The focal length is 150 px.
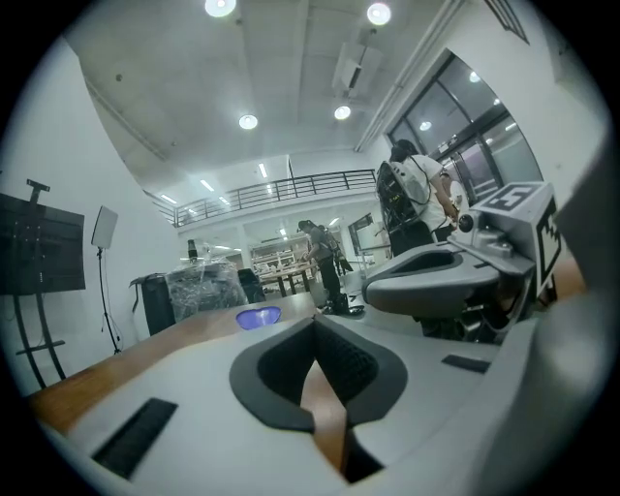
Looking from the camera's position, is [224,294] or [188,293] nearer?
[188,293]

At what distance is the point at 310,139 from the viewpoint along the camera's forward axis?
4.88 meters

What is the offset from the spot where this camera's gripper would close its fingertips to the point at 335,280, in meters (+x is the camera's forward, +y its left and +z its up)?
(2.033, -0.343, -0.475)

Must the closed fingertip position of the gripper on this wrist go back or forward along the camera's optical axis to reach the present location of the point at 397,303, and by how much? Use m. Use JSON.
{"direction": "back", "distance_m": 0.022}

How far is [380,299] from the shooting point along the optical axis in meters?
0.10

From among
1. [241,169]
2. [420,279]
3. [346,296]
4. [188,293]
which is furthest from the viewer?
[241,169]

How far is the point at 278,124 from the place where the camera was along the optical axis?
4045 millimetres

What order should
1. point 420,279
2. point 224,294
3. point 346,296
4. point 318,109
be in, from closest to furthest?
1. point 420,279
2. point 224,294
3. point 346,296
4. point 318,109

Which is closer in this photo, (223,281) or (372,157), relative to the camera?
(223,281)

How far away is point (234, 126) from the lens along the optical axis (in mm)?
3601

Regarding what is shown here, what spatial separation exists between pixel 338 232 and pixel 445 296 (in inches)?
276.16

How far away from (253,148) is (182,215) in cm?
362.3

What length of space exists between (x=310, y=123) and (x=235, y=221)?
4248 millimetres

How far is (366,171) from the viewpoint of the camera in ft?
18.11

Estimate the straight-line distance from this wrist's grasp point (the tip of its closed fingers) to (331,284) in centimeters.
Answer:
210.5

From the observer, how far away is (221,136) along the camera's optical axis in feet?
12.24

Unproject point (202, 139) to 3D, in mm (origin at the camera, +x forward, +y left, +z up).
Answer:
(3564, 3649, 3528)

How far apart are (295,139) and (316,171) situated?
1477mm

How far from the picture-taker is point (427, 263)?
0.12 m

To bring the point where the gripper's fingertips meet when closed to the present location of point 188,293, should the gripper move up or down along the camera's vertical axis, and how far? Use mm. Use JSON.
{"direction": "down", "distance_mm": 325}

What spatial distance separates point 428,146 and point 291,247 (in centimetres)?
563.5

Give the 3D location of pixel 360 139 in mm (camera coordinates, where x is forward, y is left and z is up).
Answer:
(4946, -1940, 4219)

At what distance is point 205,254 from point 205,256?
0.02 meters

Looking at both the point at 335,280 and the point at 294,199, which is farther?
the point at 294,199

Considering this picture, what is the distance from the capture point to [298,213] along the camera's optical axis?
496.4 centimetres

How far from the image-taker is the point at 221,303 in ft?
3.48

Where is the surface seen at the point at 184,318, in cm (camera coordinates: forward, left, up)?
(87.8, 102.4, -58.6)
